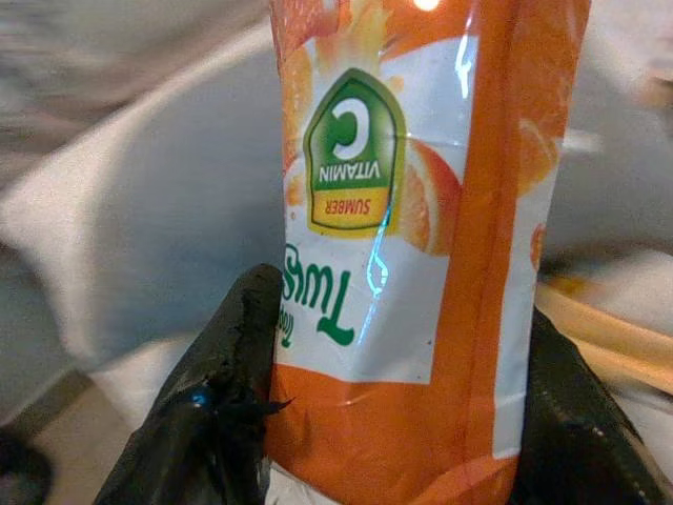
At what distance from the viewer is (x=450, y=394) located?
0.193 ft

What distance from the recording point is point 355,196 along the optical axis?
6.2cm

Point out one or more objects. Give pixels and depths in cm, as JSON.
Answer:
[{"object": "orange drink pouch", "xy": [422, 210], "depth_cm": 5.8}]

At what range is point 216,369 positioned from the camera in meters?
0.06

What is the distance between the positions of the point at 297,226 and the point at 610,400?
5.1 cm

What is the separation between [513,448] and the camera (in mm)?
61

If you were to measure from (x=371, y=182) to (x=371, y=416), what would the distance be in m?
0.03

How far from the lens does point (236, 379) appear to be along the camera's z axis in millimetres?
63

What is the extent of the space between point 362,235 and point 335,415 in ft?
0.08

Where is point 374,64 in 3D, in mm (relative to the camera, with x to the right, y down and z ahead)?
(6, -26, 60)

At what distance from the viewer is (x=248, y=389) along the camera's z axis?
0.06 m

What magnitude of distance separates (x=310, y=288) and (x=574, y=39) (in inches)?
2.06

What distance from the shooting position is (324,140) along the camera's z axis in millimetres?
65

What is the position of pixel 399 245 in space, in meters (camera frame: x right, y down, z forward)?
(0.009, -0.001, 0.058)

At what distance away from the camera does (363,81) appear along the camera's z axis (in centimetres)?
6.1
